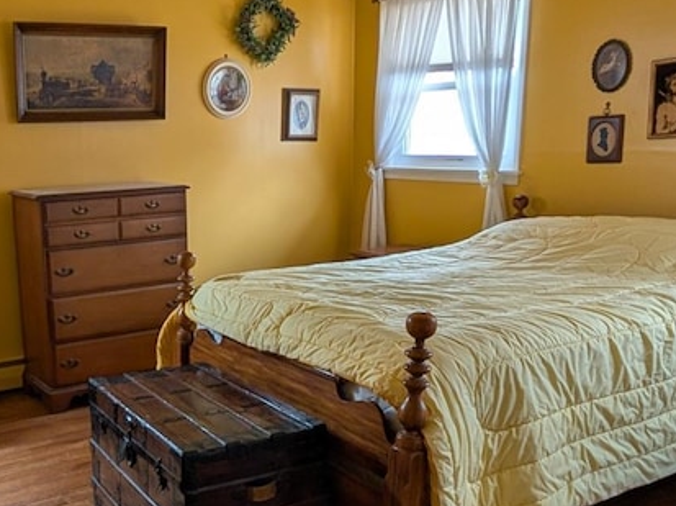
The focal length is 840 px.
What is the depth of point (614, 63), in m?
4.207
